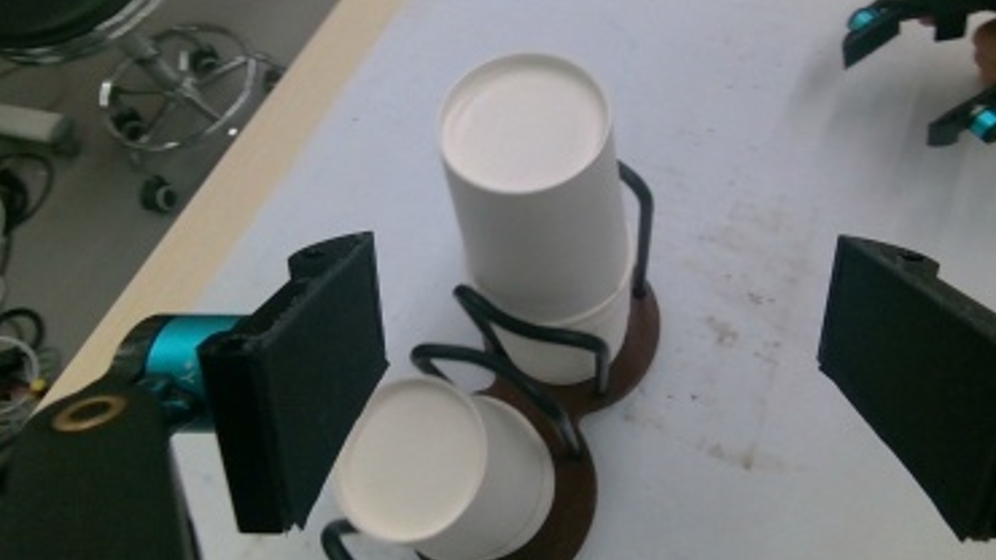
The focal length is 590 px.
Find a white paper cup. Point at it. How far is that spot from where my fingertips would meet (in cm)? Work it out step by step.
Where the fingertips would meet: pixel (599, 299), depth ~ 11.4 cm
White paper cup: pixel (526, 119), depth ~ 19.2 cm
Ahead = object depth - fingertip depth = 19.2 - 11.4 = 7.8 cm
Right of the fingertips ~ -1.7 cm
Down from the fingertips ~ -5.4 cm
Straight-line distance = sqrt(ahead**2 + right**2 + down**2) = sqrt(7.8**2 + (-1.7)**2 + (-5.4)**2) = 9.6 cm
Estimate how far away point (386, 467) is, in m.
0.194
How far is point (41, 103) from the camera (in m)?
1.382
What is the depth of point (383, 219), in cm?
40.6
